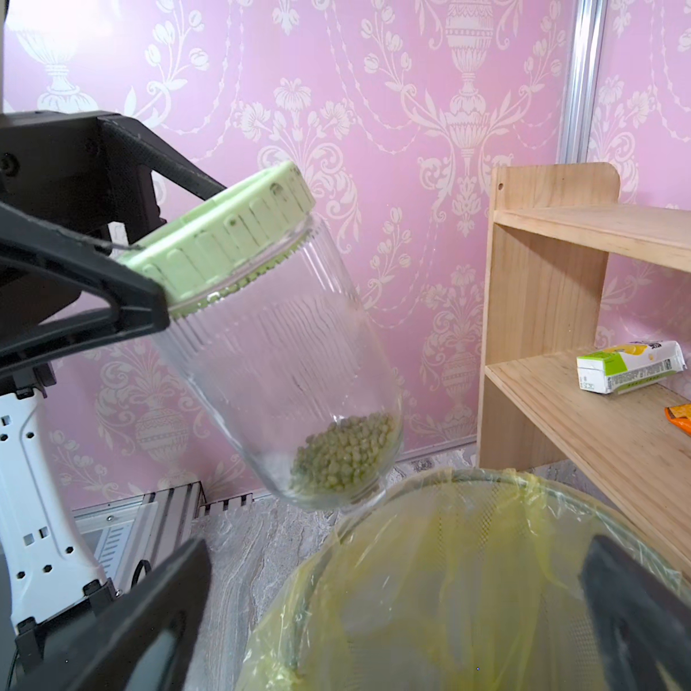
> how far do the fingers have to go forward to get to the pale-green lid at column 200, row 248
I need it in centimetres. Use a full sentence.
Counting only the direction the gripper points, the pale-green lid at column 200, row 248 is ahead of the jaw tips by 5.2 centimetres.
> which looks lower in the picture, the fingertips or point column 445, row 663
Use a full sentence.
In the picture, point column 445, row 663 appears lower than the fingertips.
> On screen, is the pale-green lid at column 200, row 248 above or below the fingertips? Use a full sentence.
The pale-green lid at column 200, row 248 appears above the fingertips in the picture.
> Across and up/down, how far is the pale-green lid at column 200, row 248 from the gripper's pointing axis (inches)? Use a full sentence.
The in-plane displacement from the gripper axis to the pale-green lid at column 200, row 248 amounts to 2.3 inches left and 2.3 inches up.
